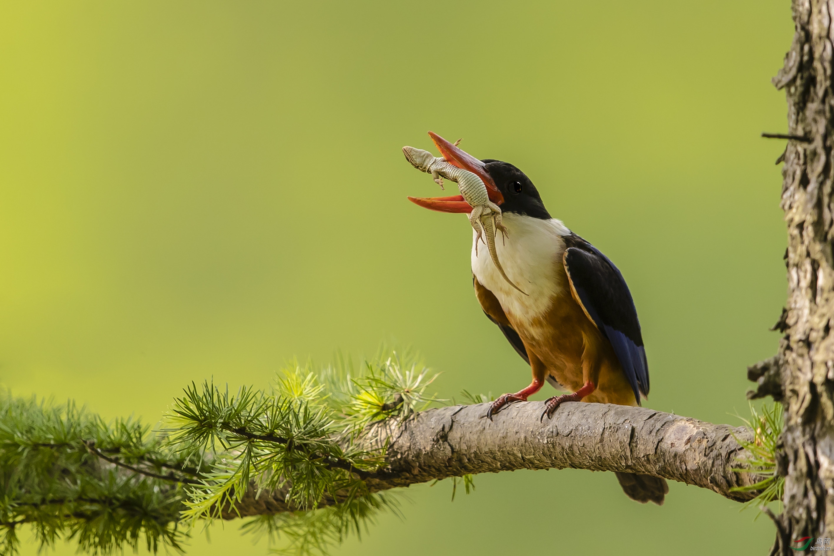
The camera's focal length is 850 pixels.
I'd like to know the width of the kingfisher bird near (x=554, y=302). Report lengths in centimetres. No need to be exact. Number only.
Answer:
8
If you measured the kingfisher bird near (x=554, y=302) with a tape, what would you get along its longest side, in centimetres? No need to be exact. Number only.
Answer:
28
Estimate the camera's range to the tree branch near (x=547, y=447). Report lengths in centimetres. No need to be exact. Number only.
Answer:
45
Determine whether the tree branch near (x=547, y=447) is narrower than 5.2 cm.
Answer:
Yes
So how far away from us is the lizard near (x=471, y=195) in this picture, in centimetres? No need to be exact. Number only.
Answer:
50
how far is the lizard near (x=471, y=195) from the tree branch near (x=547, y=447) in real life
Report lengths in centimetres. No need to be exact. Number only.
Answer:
15
